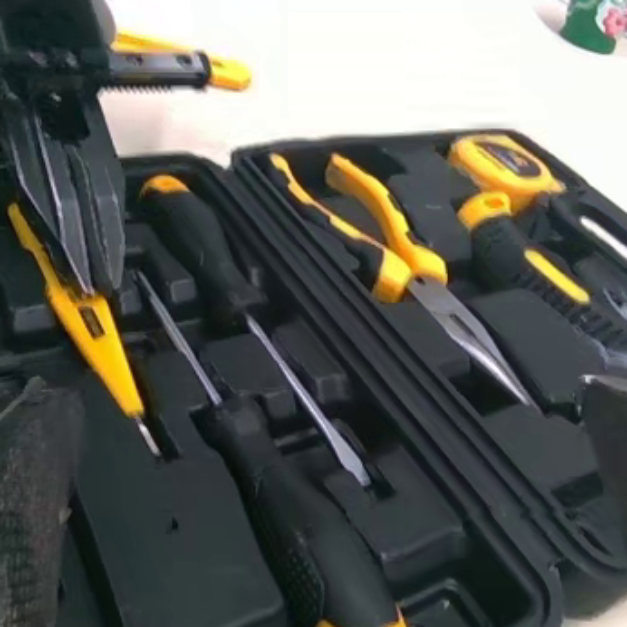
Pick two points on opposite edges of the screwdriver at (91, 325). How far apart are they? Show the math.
Actual size ≈ 1.5 cm
Endpoints: (72, 338), (110, 314)
Size in the image = √((110 − 72)² + (338 − 314)²) = 45 px
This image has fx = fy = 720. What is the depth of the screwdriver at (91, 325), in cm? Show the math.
Depth = focal length × actual size ÷ size in the image = 720 × 1.5 ÷ 45 = 24.0 cm
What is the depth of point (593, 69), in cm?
62.9
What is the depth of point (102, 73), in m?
0.245
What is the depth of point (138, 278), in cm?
26.0
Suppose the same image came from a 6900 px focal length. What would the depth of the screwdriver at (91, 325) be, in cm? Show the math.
Depth = focal length × actual size ÷ size in the image = 6900 × 1.5 ÷ 45 = 230.0 cm
